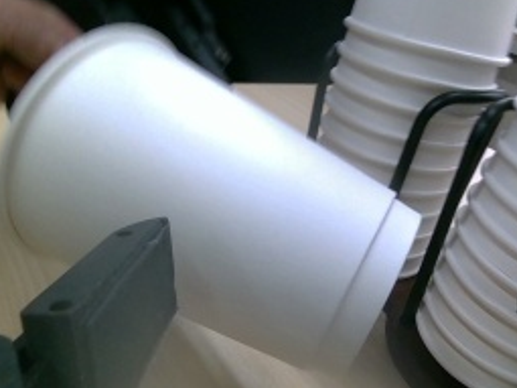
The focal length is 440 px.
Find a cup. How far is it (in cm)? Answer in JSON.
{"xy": [138, 143], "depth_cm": 12.0}
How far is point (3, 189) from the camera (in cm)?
12.6
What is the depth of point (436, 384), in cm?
20.1
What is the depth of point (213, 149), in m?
0.122
